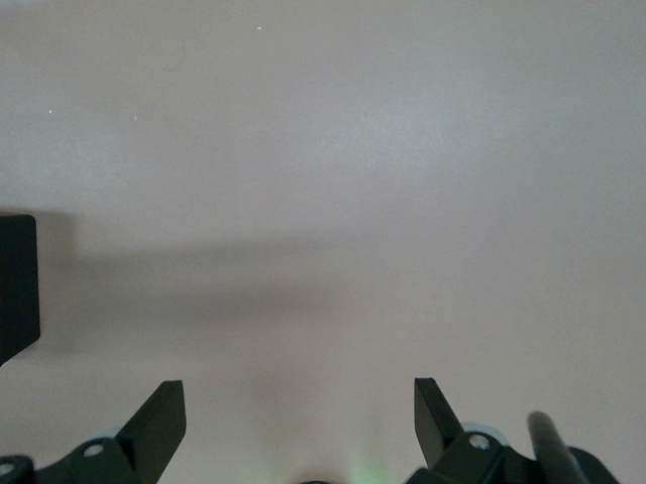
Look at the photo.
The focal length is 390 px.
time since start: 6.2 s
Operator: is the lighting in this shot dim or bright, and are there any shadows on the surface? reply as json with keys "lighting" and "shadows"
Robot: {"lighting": "dim", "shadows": true}
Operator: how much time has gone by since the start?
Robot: 6.2 s
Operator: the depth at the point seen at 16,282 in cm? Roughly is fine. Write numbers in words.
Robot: sixty centimetres
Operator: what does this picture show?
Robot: a plain greyish surface with black gripper parts poking in along the bottom and a dark object at the left edge.
